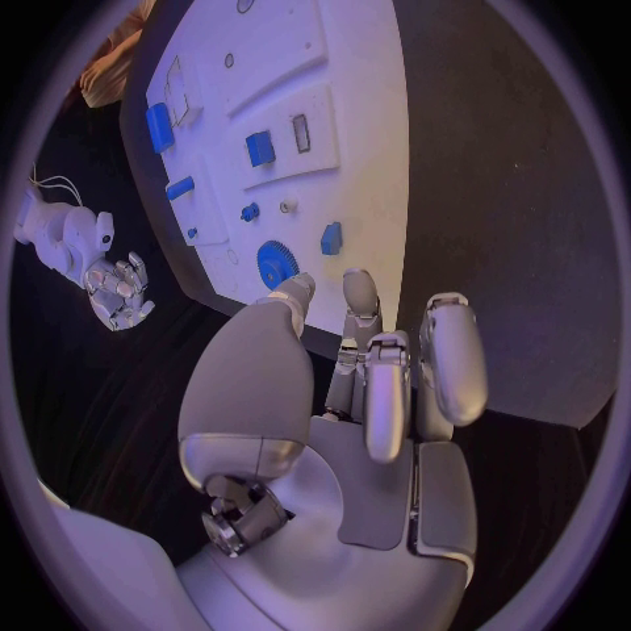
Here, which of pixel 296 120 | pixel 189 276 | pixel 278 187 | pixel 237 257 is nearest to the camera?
pixel 296 120

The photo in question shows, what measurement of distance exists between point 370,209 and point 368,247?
30 millimetres

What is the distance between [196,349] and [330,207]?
952 mm

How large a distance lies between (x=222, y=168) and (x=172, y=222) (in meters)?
0.292

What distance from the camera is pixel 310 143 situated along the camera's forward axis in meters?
0.121

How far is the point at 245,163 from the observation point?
157 millimetres

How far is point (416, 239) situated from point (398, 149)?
0.063 m

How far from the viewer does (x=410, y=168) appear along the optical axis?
10.8cm

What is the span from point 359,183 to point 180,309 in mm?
1240

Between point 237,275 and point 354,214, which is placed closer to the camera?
point 354,214

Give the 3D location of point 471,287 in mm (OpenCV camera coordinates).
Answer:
(143, -22, 132)

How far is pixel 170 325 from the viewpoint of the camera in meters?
0.901

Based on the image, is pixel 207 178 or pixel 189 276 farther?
pixel 189 276

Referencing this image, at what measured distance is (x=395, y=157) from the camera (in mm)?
107

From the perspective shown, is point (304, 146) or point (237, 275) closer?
point (304, 146)

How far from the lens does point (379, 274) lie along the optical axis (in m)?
0.172

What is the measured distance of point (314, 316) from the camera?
0.254 metres

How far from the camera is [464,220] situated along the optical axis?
10.8 centimetres

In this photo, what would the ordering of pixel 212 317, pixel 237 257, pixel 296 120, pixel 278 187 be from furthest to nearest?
pixel 212 317 → pixel 237 257 → pixel 278 187 → pixel 296 120

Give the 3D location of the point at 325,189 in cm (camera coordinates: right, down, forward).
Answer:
(0.6, -9.1, 14.7)

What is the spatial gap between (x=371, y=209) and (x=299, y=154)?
0.072m

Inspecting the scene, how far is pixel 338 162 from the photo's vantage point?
4.90 inches

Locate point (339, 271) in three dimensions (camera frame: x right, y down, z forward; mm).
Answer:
(23, -39, 192)
